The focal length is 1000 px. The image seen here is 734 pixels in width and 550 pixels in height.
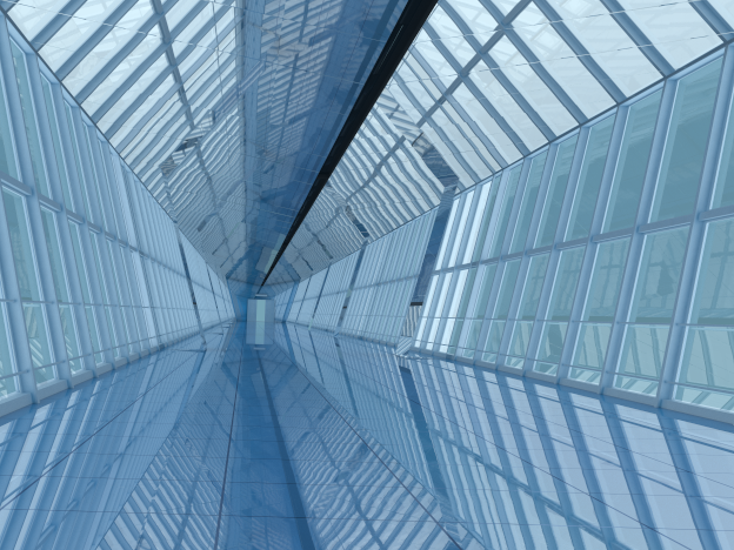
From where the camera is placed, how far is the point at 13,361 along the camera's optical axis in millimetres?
45336

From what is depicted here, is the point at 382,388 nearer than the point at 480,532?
No

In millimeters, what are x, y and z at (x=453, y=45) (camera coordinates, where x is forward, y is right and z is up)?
(10380, 935, 2369)

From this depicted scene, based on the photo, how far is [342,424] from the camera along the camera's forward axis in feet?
30.6

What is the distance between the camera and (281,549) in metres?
4.44

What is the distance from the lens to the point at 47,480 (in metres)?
5.79

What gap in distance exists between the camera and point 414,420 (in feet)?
32.9

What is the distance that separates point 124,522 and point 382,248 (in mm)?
39783

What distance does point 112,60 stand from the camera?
532 inches

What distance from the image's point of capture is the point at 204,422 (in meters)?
9.03

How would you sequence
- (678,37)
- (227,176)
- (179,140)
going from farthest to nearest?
(227,176), (179,140), (678,37)

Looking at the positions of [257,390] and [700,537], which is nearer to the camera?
[700,537]

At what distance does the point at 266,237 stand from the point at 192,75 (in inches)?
1045

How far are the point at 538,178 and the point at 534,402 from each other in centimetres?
2629

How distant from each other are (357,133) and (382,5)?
6.52 m

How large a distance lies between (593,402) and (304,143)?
6.38m

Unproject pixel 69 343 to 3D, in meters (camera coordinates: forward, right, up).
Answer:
(22.32, -6.42, -1.46)

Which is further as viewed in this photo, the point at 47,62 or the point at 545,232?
the point at 545,232

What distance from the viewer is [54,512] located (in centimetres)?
492

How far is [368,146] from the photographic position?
16.9 metres

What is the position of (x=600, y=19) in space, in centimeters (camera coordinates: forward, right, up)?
(1040, 248, 264)

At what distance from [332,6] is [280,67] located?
2926 mm

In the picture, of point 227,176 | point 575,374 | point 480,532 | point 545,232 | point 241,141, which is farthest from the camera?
point 545,232
